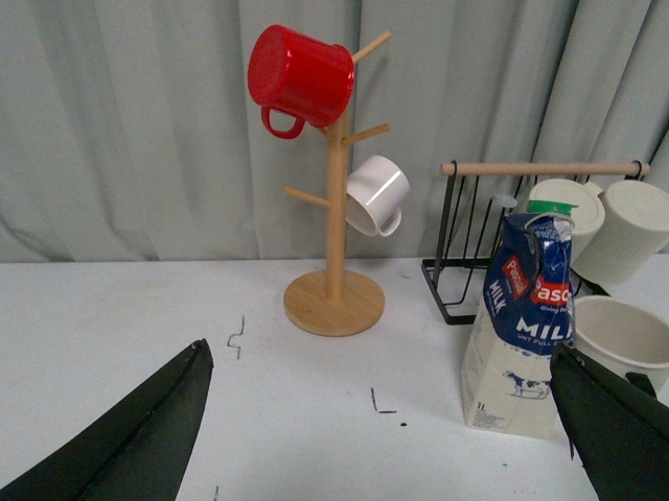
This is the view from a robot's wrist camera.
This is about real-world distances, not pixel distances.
distance the spot at (94, 113) to the spot at (205, 360)	48 centimeters
camera-nearest of the spot at (89, 216) and the spot at (162, 389)	The spot at (162, 389)
3D dist the spot at (550, 309) to the spot at (89, 216)	54 centimeters
closer one (the spot at (577, 203), the spot at (205, 360))	The spot at (205, 360)
the spot at (120, 481) observed depth	6 centimeters
distance from the spot at (162, 389) to the spot at (577, 203)	45 centimeters
nearest to cam (the spot at (550, 309)|the spot at (94, 113))	The spot at (550, 309)
